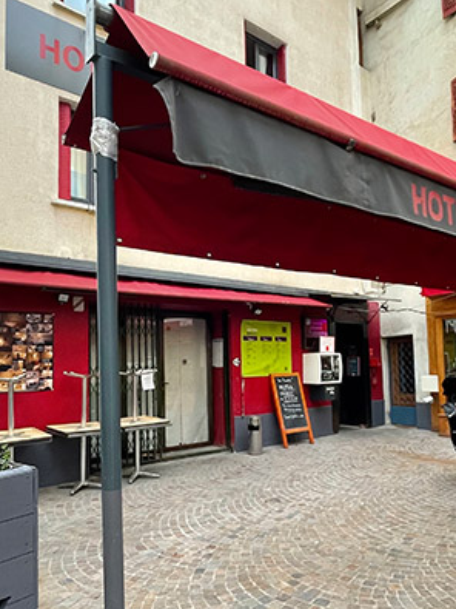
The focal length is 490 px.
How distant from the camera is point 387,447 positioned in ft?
30.1

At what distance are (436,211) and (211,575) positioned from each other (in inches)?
126

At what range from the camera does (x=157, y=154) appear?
2934 millimetres

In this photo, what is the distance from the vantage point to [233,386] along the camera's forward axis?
9455 mm

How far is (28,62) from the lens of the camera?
93.2 inches

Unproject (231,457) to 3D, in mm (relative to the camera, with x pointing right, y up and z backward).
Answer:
(92, -2791, -8780)

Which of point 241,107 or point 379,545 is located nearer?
point 241,107

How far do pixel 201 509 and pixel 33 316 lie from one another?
366cm

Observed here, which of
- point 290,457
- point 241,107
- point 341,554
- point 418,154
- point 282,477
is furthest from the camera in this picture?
point 290,457

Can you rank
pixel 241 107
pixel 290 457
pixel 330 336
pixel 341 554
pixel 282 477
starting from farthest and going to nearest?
pixel 330 336, pixel 290 457, pixel 282 477, pixel 341 554, pixel 241 107

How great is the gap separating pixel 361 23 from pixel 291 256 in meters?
12.7

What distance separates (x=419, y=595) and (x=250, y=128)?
11.0 ft

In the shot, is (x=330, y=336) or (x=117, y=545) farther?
(x=330, y=336)

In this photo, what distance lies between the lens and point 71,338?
752 cm

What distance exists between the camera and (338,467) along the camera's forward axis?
762 cm

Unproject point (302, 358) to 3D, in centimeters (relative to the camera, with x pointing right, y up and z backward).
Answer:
(166, -122, -1064)

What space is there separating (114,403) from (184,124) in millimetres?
1100

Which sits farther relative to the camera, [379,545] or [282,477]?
[282,477]

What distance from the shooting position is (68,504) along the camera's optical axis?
5990 millimetres

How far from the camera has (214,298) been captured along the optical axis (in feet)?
27.7

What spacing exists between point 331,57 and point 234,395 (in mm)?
8504

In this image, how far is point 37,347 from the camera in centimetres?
720

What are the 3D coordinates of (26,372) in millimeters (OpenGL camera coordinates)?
(-2805, -985, -7048)
